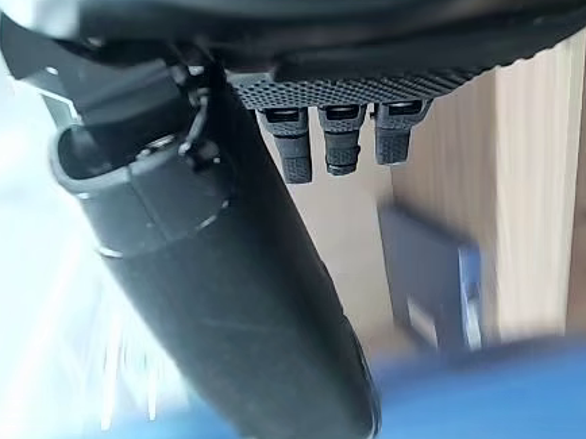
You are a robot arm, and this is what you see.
Operator: How far away does the point at (305, 332) sit from the point where this was shot? (Unit: centimetres) Just the number.
Robot: 8
Operator: Along the viewing direction, how far away is the point at (482, 65)? (Unit: centimetres) Just the number.
Robot: 7
Operator: What is the distance between the camera and the point at (292, 436)? (Unit: centimetres) Just the number.
Robot: 9
